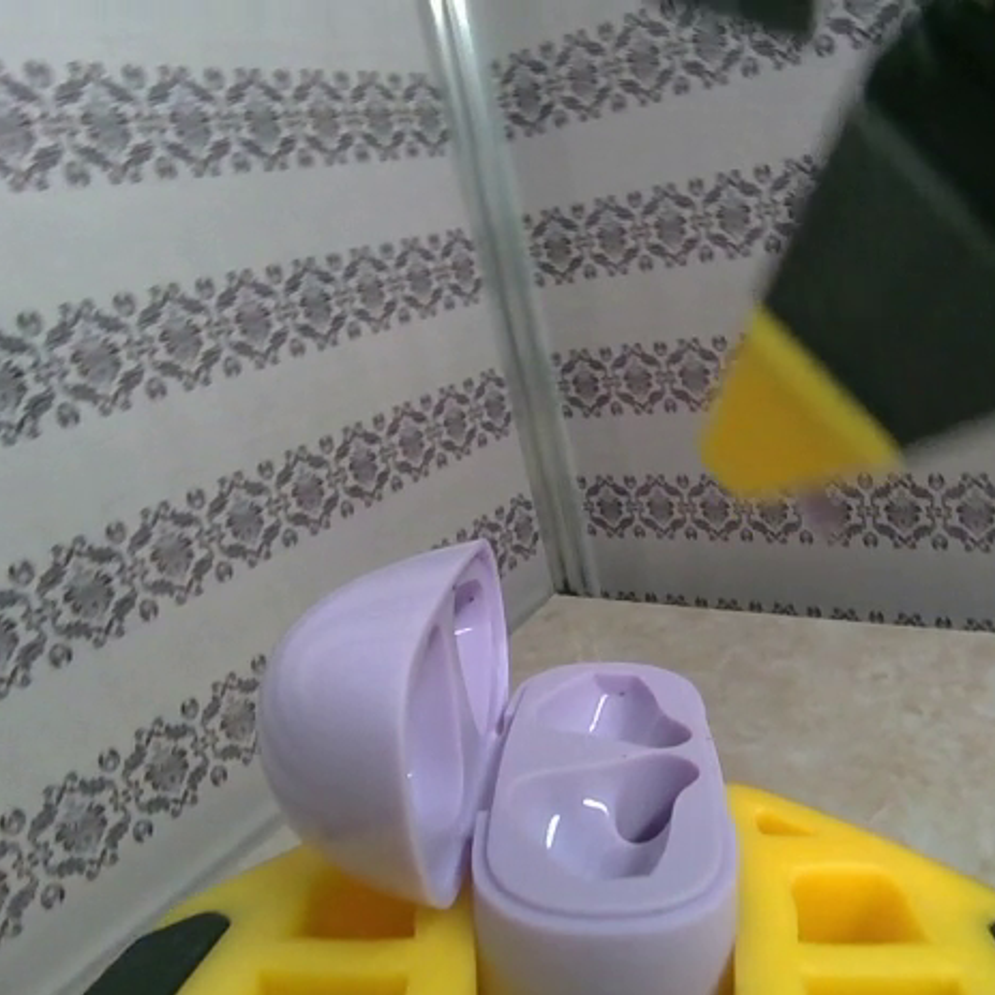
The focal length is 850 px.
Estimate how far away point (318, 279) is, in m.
0.663
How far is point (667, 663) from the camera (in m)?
0.706
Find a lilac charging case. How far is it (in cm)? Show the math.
Pixel: (605, 856)
Opposite edges: (330, 594), (720, 984)
Size in pixels = √((720 - 330)² + (984 - 594)²) = 552 px
Actual size ≈ 4.1 cm
Depth = focal length · actual size / size in pixels = 850 · 4.1 / 552 = 6.3 cm
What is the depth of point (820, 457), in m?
0.145
